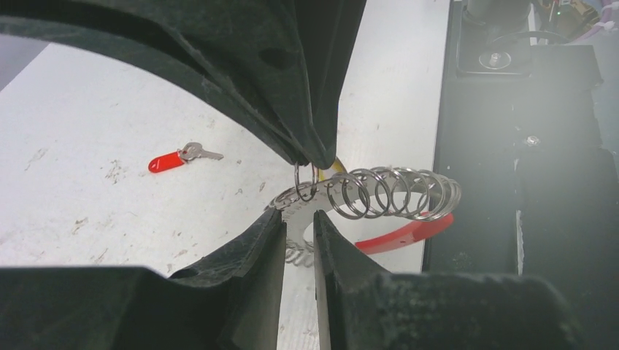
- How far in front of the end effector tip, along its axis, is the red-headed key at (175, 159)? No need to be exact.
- about 16 cm
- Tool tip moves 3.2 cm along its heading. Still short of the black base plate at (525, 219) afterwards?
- yes
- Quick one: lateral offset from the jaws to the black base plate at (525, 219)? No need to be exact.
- 18 cm to the right
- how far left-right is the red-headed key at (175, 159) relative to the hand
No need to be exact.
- 15 cm to the left
